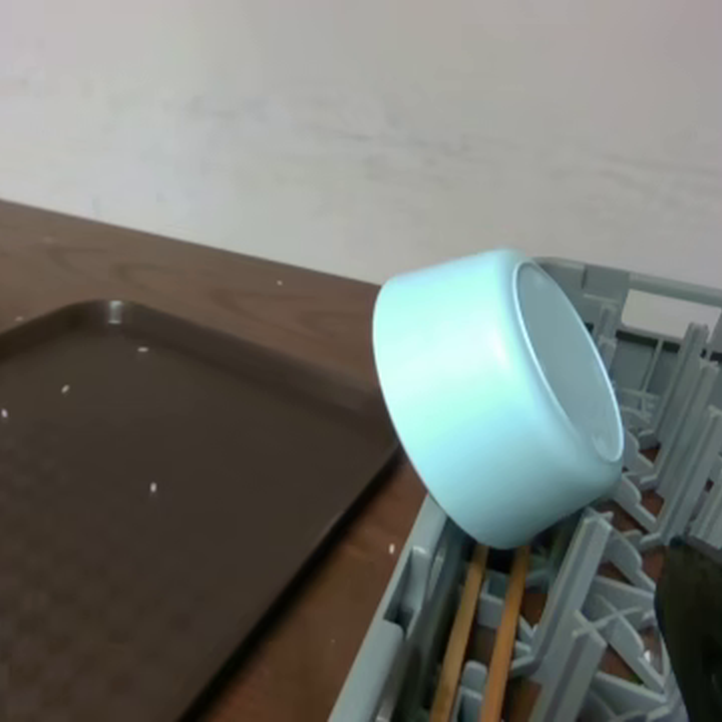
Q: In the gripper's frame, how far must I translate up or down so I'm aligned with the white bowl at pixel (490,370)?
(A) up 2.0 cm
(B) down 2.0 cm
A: B
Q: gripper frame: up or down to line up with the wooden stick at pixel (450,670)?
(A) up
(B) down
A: B
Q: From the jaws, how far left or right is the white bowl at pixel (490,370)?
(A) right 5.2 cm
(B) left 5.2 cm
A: A
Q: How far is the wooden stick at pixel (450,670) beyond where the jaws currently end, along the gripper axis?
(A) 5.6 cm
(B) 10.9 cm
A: B
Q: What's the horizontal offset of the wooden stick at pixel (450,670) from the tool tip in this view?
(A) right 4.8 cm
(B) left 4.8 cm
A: A
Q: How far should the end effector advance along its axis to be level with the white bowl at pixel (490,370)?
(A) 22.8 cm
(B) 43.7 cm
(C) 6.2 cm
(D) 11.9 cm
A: D
